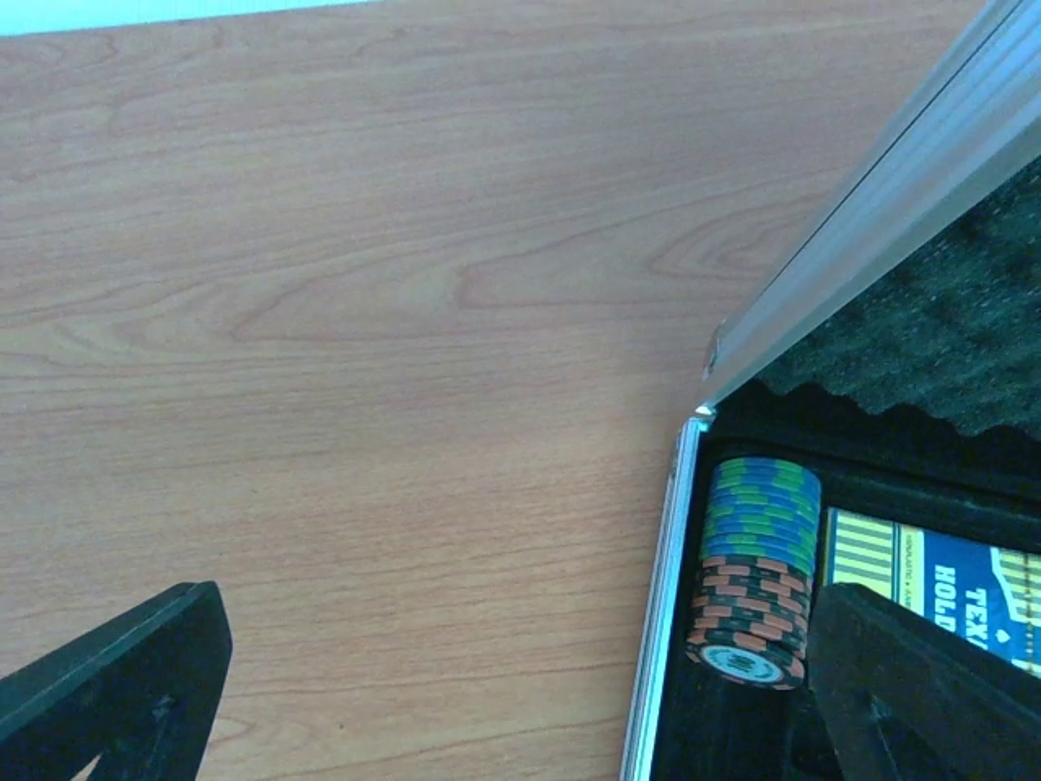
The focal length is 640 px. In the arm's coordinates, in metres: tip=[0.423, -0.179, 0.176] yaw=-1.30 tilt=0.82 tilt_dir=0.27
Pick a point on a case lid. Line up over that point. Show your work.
Case lid: at (966, 130)
Spot straight below the gripper: (515, 643)
Error right in the image ≈ 0.068 m
Error up in the image ≈ 0.069 m
Image right, in the arm's axes = (cos(yaw), sin(yaw)) = (cos(-1.30), sin(-1.30)) = (0.267, -0.964)
Image up, in the arm's axes = (-sin(yaw), cos(yaw)) = (0.964, 0.267)
Move = error right × image right + error up × image up = 0.068 × (0.267, -0.964) + 0.069 × (0.964, 0.267) = (0.085, -0.047) m
New position = tip + move = (0.423, -0.179) + (0.085, -0.047) = (0.508, -0.226) m
Length of the move = √(0.085² + (-0.047)²) = 0.097 m
Lined up before the move (within 0.02 m)? 0.097 ≥ 0.02, so no
